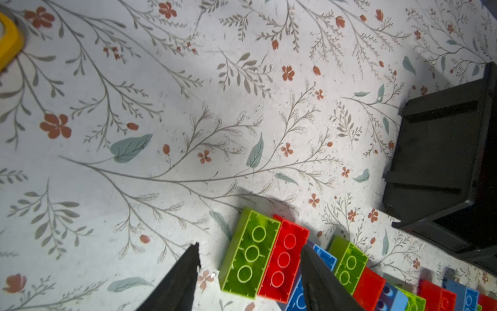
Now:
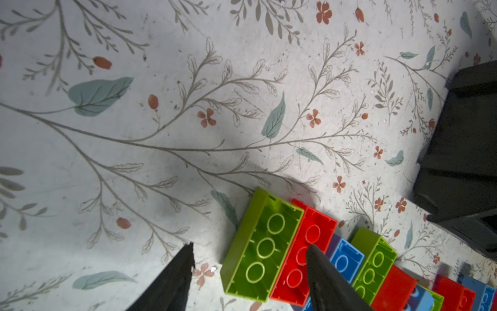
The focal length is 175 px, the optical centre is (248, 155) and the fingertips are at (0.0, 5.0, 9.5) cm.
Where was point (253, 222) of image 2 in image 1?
[241, 233]
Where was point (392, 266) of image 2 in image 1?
[364, 268]
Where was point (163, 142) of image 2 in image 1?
[173, 177]
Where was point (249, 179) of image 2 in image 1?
[239, 200]
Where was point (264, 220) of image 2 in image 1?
[249, 232]
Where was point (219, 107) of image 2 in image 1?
[213, 148]
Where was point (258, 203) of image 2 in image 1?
[244, 218]
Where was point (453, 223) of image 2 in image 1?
[412, 227]
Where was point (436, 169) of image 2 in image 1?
[399, 182]
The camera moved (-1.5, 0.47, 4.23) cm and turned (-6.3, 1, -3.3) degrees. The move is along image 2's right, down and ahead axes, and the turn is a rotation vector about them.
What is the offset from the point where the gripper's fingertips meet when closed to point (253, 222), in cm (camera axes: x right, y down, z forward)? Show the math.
Same point in image 1: (241, 233)
Lens distortion: small
With the camera's turn undone = (241, 233) rotated by (6.3, -1, 3.3) degrees = (235, 210)
Shift in x = 235 - 253 = -18 px
Pixels from centre = 235 - 248 = -13 px
Depth = (focal length · move right - pixels from centre · move ahead) / shift = (175 · (-1.5) - (-13) · 4.23) / (-18) = (-262.5 - (-54.99)) / (-18) = -207.51 / (-18) = 11.5 cm
Right of the camera ≈ 0.3 cm
Down from the camera ≈ 4.1 cm
From the fingertips = (right, down, depth) - fingertips = (0.3, 4.1, 11.5) - (0.0, 5.0, 9.5) = (0.3, -0.9, 2.0) cm
Would the fingertips close on that exact spot? no
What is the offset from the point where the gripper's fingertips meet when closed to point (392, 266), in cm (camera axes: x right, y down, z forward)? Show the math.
Same point in image 1: (364, 268)
Lens distortion: small
With the camera's turn undone = (364, 268) rotated by (6.3, -1, 3.3) degrees = (347, 247)
Shift in x = 347 - 392 = -45 px
Pixels from centre = 347 - 248 = 99 px
Depth = (focal length · move right - pixels from centre · move ahead) / shift = (175 · (-1.5) - 99 · 4.23) / (-45) = (-262.5 - 418.77) / (-45) = -681.27 / (-45) = 15.1 cm
Right of the camera ≈ 12.5 cm
Down from the camera ≈ 9.1 cm
From the fingertips = (right, down, depth) - fingertips = (12.5, 9.1, 15.1) - (0.0, 5.0, 9.5) = (12.5, 4.1, 5.6) cm
Would the fingertips close on that exact spot? no
